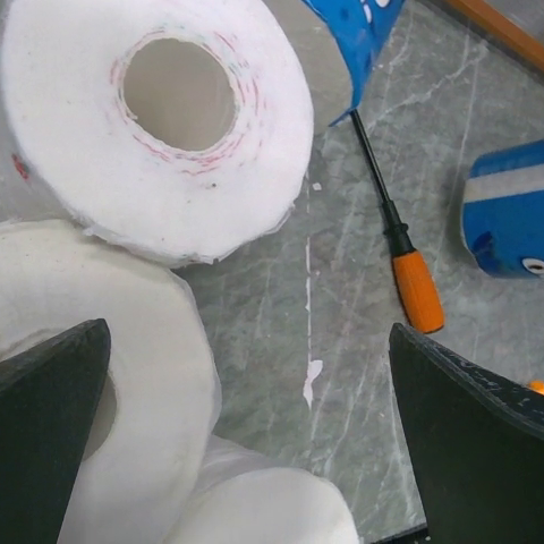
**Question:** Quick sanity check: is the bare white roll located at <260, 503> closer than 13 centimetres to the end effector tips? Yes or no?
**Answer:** Yes

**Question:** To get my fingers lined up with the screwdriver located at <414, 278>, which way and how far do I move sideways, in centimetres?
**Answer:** Right 11.4 centimetres

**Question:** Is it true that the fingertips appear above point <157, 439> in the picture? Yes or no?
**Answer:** Yes

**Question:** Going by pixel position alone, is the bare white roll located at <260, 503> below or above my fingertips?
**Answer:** Below

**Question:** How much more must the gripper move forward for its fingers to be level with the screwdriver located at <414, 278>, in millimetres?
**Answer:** Roughly 149 millimetres

